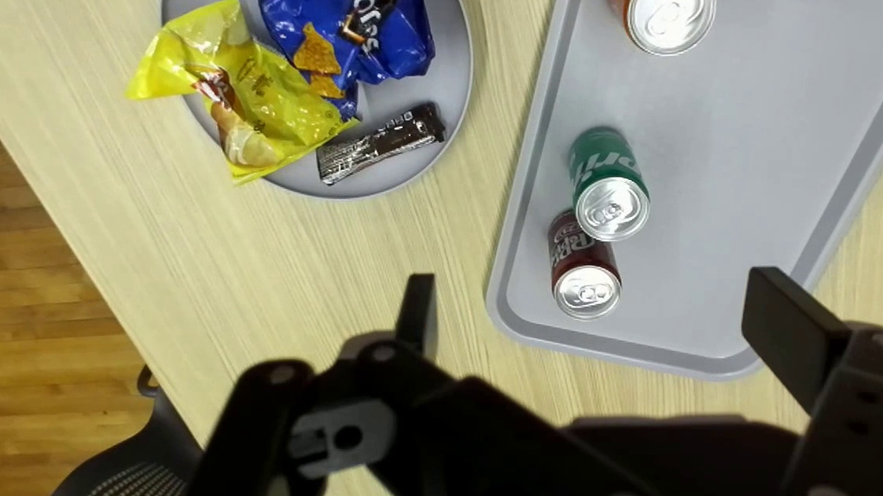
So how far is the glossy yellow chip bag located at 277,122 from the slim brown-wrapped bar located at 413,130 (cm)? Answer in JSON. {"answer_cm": 11.6}
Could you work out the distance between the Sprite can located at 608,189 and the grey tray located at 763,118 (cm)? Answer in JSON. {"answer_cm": 17.6}
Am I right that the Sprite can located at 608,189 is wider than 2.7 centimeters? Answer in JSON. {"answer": true}
